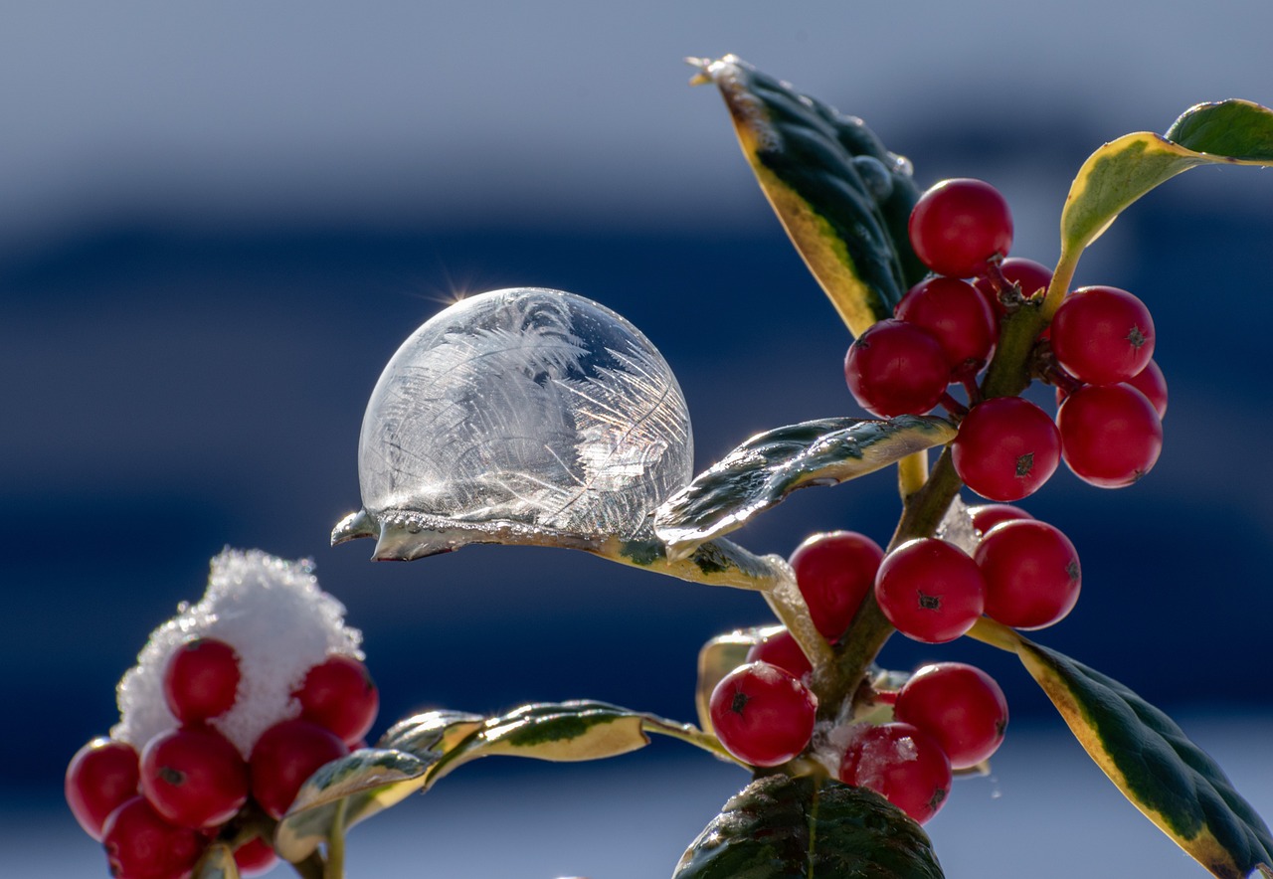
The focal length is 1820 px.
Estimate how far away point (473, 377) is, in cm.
13.7
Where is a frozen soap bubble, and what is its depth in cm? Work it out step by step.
Position in the image: (518, 431)
Edge pixels: (358, 470), (678, 390)
Apparent size = sqrt((678 - 358)^2 + (470 - 390)^2) = 330 px
Physical size ≈ 2.5 cm
Distance = focal length * physical size / apparent size = 1820 * 2.5 / 330 = 13.8 cm
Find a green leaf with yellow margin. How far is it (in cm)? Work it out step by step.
Position in the image: (461, 747)
Edge pixels: (285, 815), (709, 736)
Apparent size = sqrt((709 - 285)^2 + (815 - 736)^2) = 431 px
Physical size ≈ 3.8 cm
Distance = focal length * physical size / apparent size = 1820 * 3.8 / 431 = 16.0 cm
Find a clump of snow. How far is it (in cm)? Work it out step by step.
Position in the image: (259, 637)
Edge pixels: (111, 732), (327, 595)
Apparent size = sqrt((327 - 111)^2 + (732 - 595)^2) = 256 px
Physical size ≈ 2.6 cm
Distance = focal length * physical size / apparent size = 1820 * 2.6 / 256 = 18.5 cm
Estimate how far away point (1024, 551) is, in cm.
14.7
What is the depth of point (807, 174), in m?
0.16
